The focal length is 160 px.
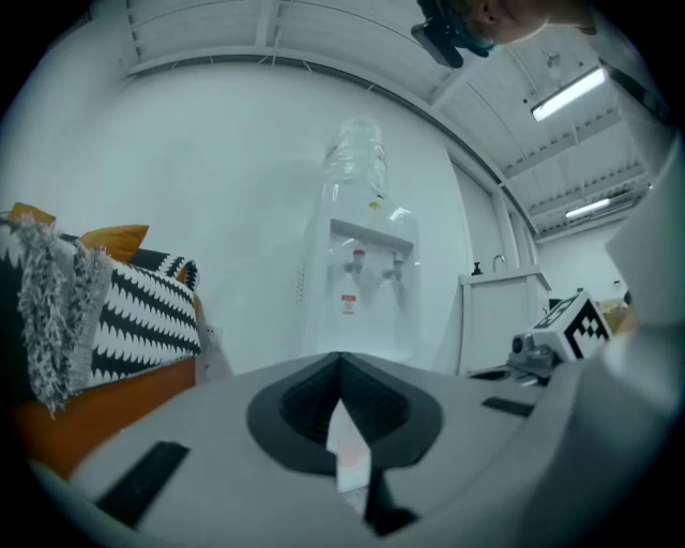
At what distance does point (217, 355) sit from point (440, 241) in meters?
1.299

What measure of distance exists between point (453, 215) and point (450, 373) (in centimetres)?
113.2

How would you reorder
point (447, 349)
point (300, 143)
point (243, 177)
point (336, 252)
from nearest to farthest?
point (336, 252) < point (243, 177) < point (300, 143) < point (447, 349)

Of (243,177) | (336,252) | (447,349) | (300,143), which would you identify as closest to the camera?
(336,252)

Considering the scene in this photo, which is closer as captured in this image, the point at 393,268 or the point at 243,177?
the point at 393,268

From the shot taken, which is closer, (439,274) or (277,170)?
(277,170)

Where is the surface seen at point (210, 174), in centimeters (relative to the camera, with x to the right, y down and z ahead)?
(-59.7, -45.0, 54.3)

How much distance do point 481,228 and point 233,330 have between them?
2.497 meters

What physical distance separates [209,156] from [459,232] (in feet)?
5.435

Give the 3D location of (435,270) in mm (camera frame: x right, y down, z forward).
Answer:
(554, -21, 880)

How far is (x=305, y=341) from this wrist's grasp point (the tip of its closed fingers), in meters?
0.202

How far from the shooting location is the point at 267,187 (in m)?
0.627

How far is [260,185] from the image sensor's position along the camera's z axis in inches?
24.35

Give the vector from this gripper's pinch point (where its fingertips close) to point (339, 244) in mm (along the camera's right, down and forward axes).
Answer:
(-12, -121, 260)

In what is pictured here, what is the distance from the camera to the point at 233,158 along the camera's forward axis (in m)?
0.591

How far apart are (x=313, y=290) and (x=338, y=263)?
0.093 m

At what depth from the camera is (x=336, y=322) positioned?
13.32 inches

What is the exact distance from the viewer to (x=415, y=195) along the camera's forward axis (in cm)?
94.8

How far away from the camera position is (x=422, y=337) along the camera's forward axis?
0.768 meters

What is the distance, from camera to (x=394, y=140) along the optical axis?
3.334 feet

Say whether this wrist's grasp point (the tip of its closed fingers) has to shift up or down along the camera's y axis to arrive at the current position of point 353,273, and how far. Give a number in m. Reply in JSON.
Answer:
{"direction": "up", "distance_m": 0.054}

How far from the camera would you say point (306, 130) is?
76.1cm

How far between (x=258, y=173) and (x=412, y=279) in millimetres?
774

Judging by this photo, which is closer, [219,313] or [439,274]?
[219,313]

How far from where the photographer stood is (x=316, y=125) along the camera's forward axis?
0.793 m

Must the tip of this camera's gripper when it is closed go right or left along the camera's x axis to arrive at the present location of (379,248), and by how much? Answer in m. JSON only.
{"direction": "right", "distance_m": 0.091}

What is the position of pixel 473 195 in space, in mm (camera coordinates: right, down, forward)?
(1818, -1084, 1728)
